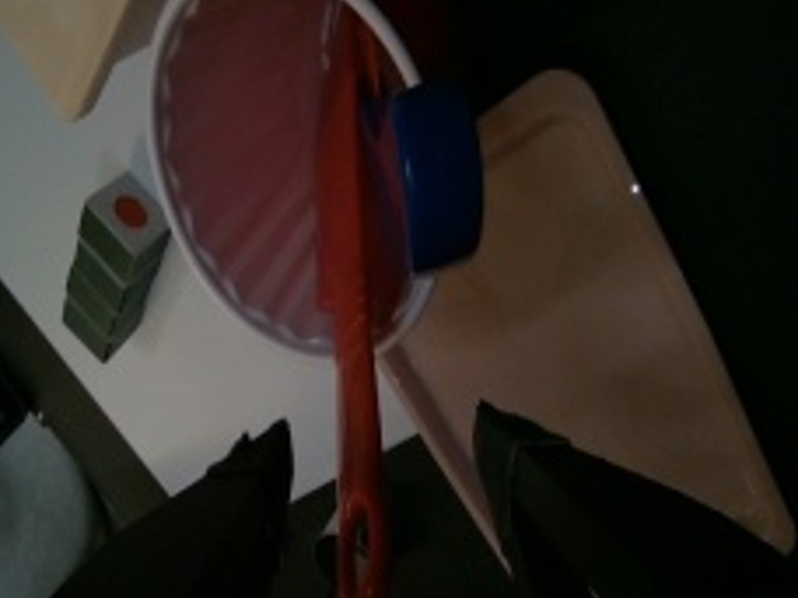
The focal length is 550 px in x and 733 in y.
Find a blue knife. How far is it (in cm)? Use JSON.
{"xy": [435, 162], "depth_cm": 9.5}
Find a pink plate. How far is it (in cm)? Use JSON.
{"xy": [589, 246], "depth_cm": 25.1}
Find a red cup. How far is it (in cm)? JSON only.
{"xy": [257, 124], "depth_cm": 21.8}
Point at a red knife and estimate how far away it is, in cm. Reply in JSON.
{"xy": [362, 337], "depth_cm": 15.7}
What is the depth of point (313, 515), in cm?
42.3
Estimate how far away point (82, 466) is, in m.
0.55
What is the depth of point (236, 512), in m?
0.10
